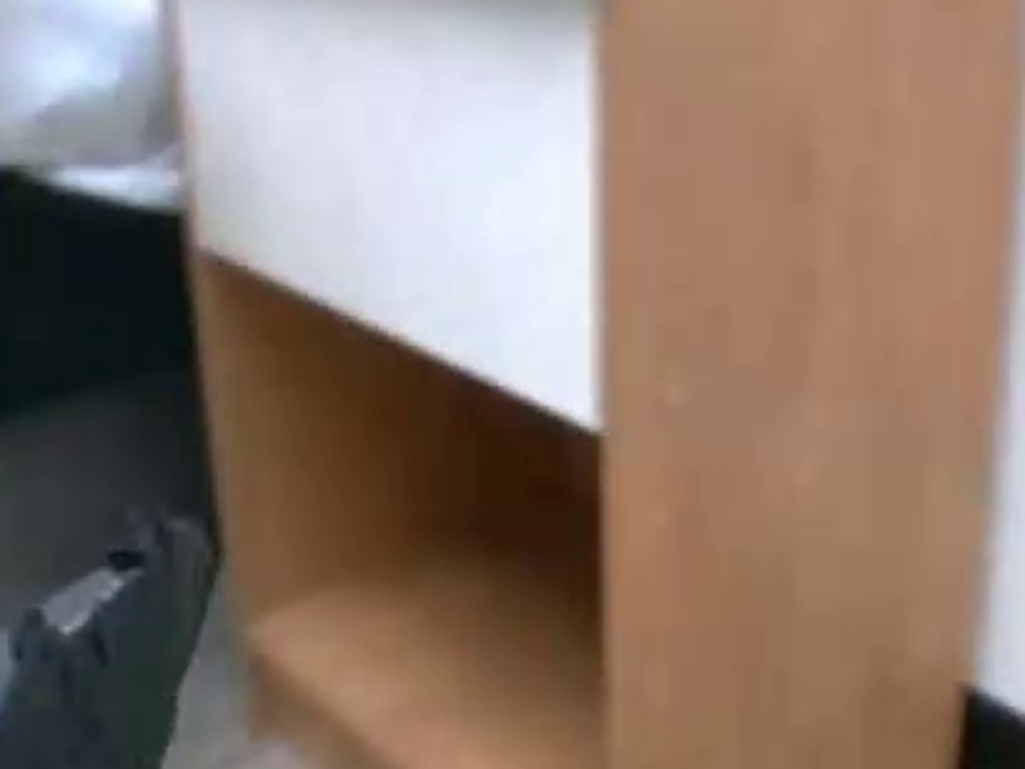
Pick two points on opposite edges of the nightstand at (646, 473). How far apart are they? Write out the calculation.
True span ≈ 51.1 cm
Edges: (213, 477), (993, 471)
Span in pixels = sqrt((993 - 213)^2 + (477 - 471)^2) = 780 px
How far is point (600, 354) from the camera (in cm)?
52.3
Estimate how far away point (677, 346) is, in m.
0.542
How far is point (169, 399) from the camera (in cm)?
101.2
